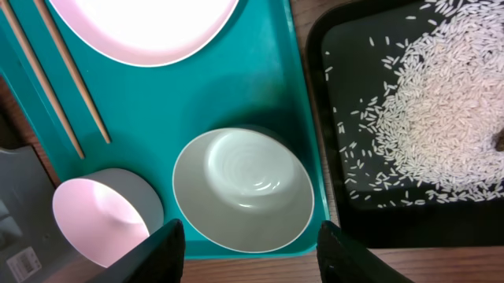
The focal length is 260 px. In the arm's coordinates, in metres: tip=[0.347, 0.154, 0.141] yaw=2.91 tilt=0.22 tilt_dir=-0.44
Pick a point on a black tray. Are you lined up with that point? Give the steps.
Black tray: pixel (459, 224)
Going straight down, the gripper lands at: (285, 120)
Gap right in the image: about 0.157 m
Gap up in the image: about -0.080 m
Image right, in the arm's axes = (cos(yaw), sin(yaw)) = (cos(2.91), sin(2.91)) = (-0.973, 0.230)
Image up, in the arm's axes = (-sin(yaw), cos(yaw)) = (-0.230, -0.973)
Move = gap right * image right + gap up * image up = 0.157 * (-0.973, 0.230) + (-0.080) * (-0.230, -0.973) = (-0.134, 0.114) m
New position = tip + move = (0.347, 0.154) + (-0.134, 0.114) = (0.213, 0.268) m
Distance to move = sqrt((-0.134)^2 + 0.114^2) = 0.176 m
Lined up (within 0.02 m)? 0.176 >= 0.02, so no
